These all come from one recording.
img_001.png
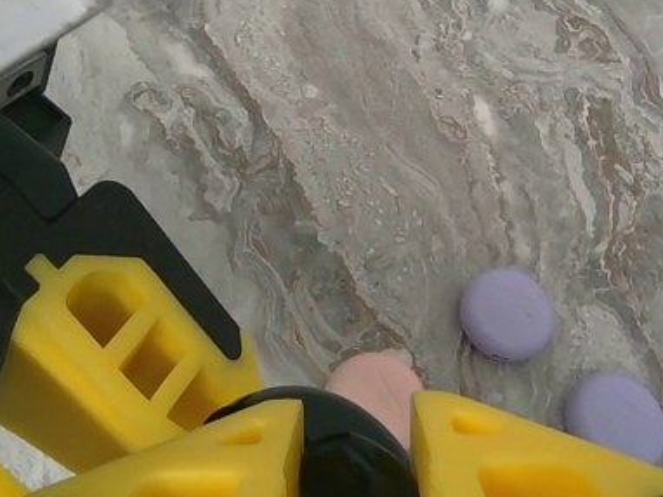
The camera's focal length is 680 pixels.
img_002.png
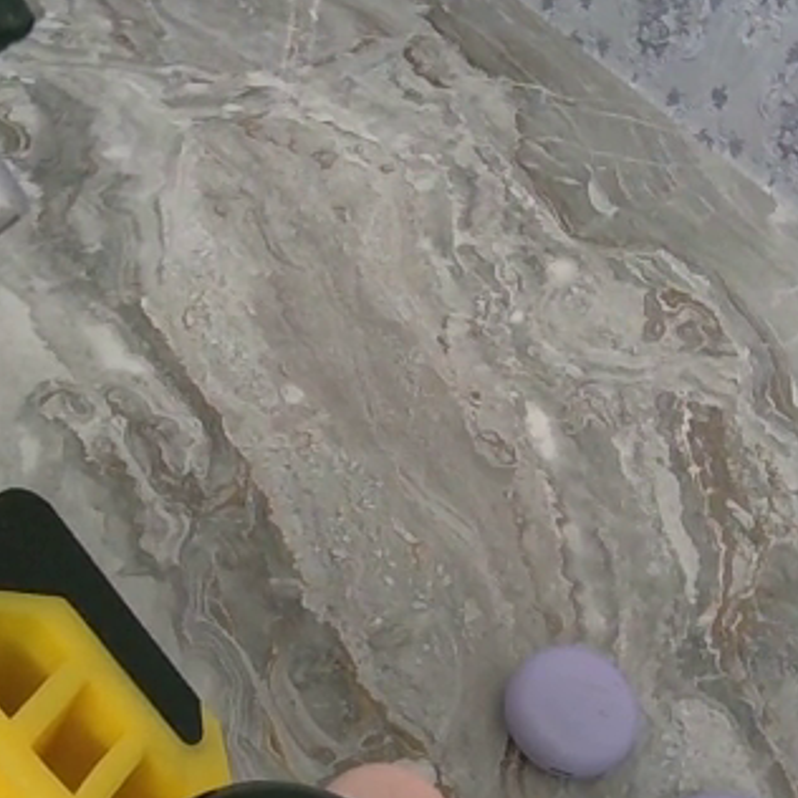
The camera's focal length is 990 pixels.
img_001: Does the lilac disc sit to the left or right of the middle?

right

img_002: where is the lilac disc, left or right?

right

